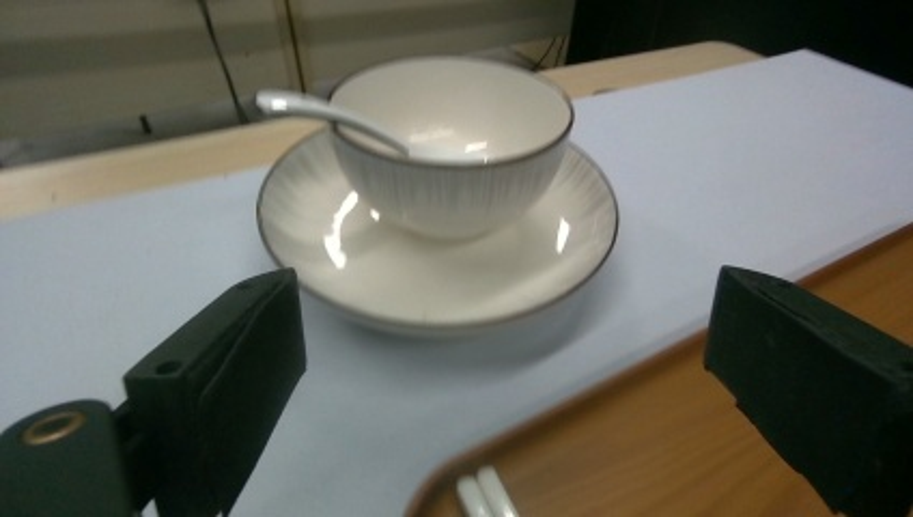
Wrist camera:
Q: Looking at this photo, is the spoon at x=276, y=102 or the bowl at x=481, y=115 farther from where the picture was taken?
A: Farther: the bowl
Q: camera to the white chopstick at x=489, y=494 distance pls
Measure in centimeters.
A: Maybe 15.6 centimeters.
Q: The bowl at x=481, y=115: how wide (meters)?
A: It measures about 0.098 meters.
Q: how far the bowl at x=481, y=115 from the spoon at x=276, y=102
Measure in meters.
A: Somewhere around 0.118 meters.
